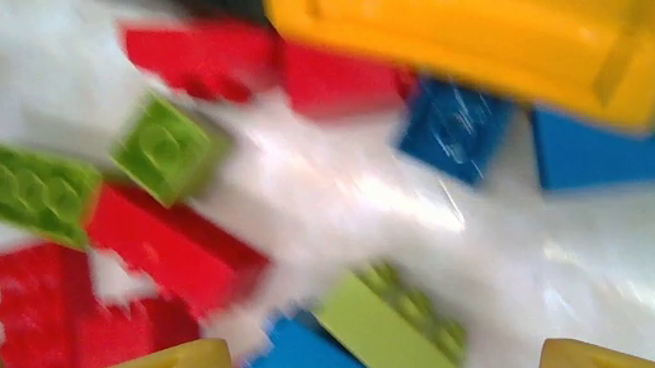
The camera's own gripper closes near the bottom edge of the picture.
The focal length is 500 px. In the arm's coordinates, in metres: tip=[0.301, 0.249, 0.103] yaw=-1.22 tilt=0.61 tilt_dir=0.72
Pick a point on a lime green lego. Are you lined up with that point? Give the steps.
Lime green lego: pixel (383, 321)
Going straight down, the gripper lands at: (445, 299)
Offset right in the picture ~ -0.016 m
Offset up in the picture ~ -0.003 m
Picture right, in the arm's axes = (cos(yaw), sin(yaw)) = (cos(-1.22), sin(-1.22)) = (0.344, -0.939)
Picture up, in the arm's axes = (-sin(yaw), cos(yaw)) = (0.939, 0.344)
Move = offset right * picture right + offset up * picture up = -0.016 * (0.344, -0.939) + (-0.003) * (0.939, 0.344) = (-0.008, 0.014) m
Goal = tip + move = (0.301, 0.249) + (-0.008, 0.014) = (0.293, 0.263) m
Distance to move = sqrt((-0.008)**2 + 0.014**2) = 0.016 m
Lined up (within 0.02 m)? 0.016 < 0.02, so yes
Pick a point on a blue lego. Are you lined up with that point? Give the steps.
Blue lego: pixel (456, 126)
Going straight down, the gripper lands at: (445, 299)
Offset right in the picture ~ 0.007 m
Offset up in the picture ~ 0.060 m
Picture right, in the arm's axes = (cos(yaw), sin(yaw)) = (cos(-1.22), sin(-1.22)) = (0.344, -0.939)
Picture up, in the arm's axes = (-sin(yaw), cos(yaw)) = (0.939, 0.344)
Move = offset right * picture right + offset up * picture up = 0.007 * (0.344, -0.939) + 0.060 * (0.939, 0.344) = (0.059, 0.014) m
Goal = tip + move = (0.301, 0.249) + (0.059, 0.014) = (0.360, 0.263) m
Distance to move = sqrt(0.059**2 + 0.014**2) = 0.061 m
Lined up (within 0.02 m)? 0.061 >= 0.02, so no
